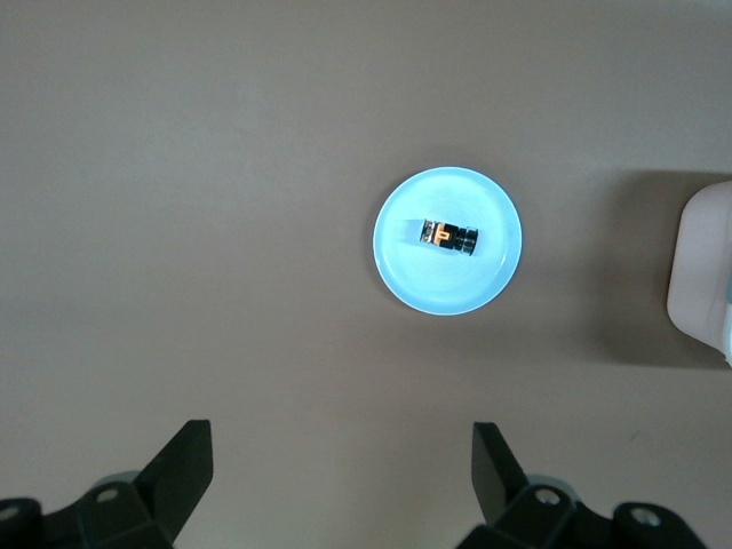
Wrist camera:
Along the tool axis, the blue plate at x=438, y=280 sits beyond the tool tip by 42 centimeters.
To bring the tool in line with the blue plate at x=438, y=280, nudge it right.
